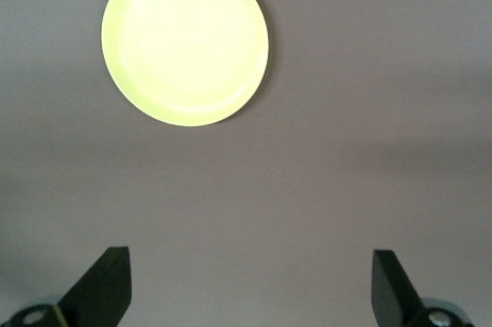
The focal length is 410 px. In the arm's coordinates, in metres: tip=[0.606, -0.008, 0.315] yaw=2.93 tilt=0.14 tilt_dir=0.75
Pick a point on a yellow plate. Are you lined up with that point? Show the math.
Yellow plate: pixel (185, 37)
Where the gripper would land: (292, 98)
Gap right in the picture ≈ -0.118 m
Gap up in the picture ≈ 0.070 m
Picture right, in the arm's axes = (cos(yaw), sin(yaw)) = (cos(2.93), sin(2.93)) = (-0.978, 0.210)
Picture up, in the arm's axes = (-sin(yaw), cos(yaw)) = (-0.210, -0.978)
Move = gap right · picture right + gap up · picture up = -0.118 · (-0.978, 0.210) + 0.070 · (-0.210, -0.978) = (0.101, -0.093) m
Target = tip + move = (0.606, -0.008) + (0.101, -0.093) = (0.707, -0.101) m
Length of the move = √(0.101² + (-0.093)²) = 0.137 m
Lined up (within 0.02 m)? 0.137 ≥ 0.02, so no
